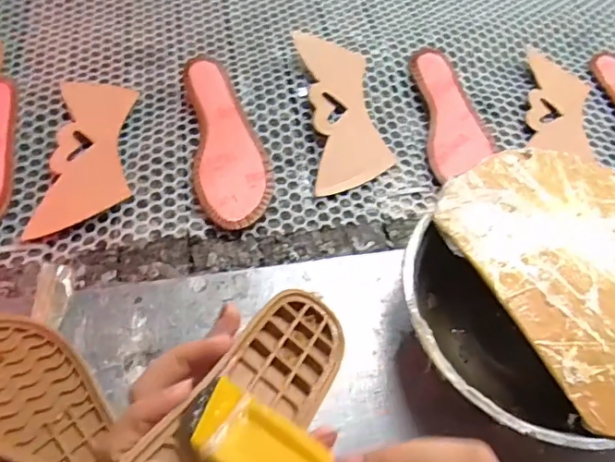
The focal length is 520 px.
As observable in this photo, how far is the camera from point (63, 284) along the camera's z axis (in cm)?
43.8

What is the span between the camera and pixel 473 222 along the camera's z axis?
42.1cm

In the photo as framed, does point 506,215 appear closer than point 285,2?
Yes

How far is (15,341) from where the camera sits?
385 millimetres

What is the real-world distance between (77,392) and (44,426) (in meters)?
0.028

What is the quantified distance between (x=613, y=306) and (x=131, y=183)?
0.441 m

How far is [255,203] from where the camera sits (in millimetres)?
519

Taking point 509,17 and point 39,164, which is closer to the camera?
point 39,164

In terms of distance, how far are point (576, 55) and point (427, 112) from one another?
263 mm

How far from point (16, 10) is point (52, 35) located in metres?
0.068

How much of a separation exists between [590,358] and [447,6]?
56.3cm

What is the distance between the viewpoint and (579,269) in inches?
15.91

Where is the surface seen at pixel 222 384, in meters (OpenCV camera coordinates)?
(-0.040, 0.071, 0.239)

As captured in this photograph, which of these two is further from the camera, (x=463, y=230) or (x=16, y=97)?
(x=16, y=97)

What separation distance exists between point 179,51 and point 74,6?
170 millimetres

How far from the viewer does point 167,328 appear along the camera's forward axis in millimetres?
431

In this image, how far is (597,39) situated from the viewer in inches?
28.92

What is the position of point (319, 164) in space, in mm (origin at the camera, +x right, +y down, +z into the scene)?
(13, -72, 565)

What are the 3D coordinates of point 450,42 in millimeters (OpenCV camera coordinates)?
(189, -249, 683)

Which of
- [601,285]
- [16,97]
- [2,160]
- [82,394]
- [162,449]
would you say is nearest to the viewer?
[162,449]

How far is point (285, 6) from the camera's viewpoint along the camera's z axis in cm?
72.1

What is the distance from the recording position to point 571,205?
1.437 feet

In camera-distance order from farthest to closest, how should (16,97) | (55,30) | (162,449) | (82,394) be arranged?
(55,30), (16,97), (82,394), (162,449)
